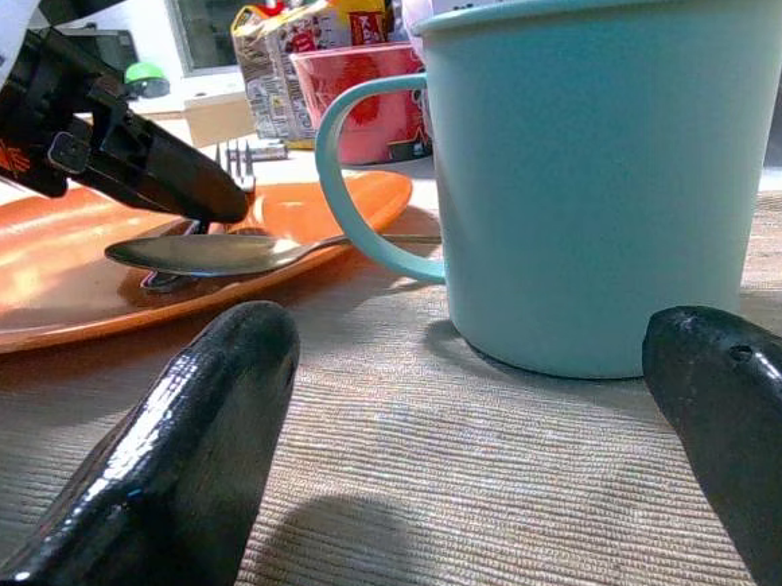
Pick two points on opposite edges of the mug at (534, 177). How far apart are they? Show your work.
Actual span: about 10.6 cm
Edges: (321, 177), (759, 177)
Span in pixels = 759 - 321 = 438 px
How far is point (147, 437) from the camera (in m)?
0.061
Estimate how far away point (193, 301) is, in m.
0.157
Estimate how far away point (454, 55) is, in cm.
10.9
